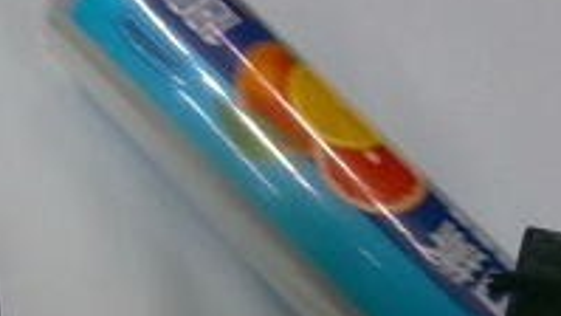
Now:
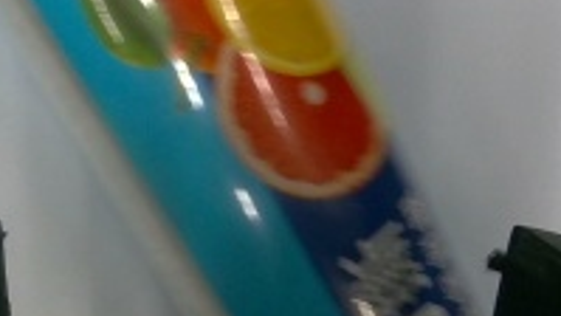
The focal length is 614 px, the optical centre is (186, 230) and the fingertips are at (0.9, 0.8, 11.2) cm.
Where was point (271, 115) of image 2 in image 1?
[350, 172]
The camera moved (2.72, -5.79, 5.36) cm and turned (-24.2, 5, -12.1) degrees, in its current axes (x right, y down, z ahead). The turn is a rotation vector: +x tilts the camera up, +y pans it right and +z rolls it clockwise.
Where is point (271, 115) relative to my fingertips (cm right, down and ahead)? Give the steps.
In image 1: (350, 172)
Lens distortion: small
With the camera's turn undone = (350, 172) rotated by (24.2, -5, 12.1) degrees = (349, -75)
Parallax in y = -75 - 115 = -190 px
Pixels from centre = -75 - 230 = -305 px
Depth = (focal length × move down - pixels from centre × move ahead) / parallax = (614 × (-5.79) - (-305) × 5.36) / (-190) = (-3555.06 - (-1634.8)) / (-190) = -1920.26 / (-190) = 10.1 cm
Right of the camera = (x - centre x) × depth / focal length = (271 - 186) × 10.1 / 614 = 1.4 cm
Down from the camera = (y - centre y) × depth / focal length = (115 - 230) × 10.1 / 614 = -1.9 cm
From the fingertips = (right, down, depth) - fingertips = (1.4, -1.9, 10.1) - (0.9, 0.8, 11.2) = (0.5, -2.7, -1.1) cm
Between the fingers? no
